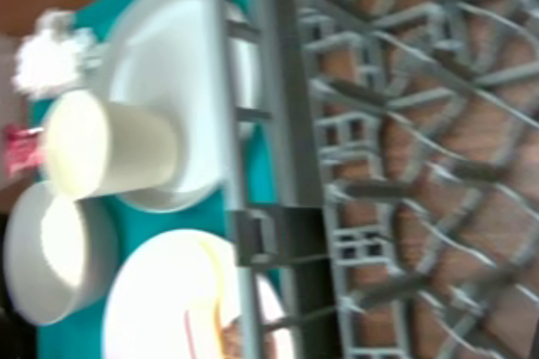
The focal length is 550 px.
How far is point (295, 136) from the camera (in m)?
0.335
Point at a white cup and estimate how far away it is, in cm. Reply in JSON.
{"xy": [111, 145], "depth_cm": 37.2}
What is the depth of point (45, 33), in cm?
51.0
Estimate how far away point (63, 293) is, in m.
0.505
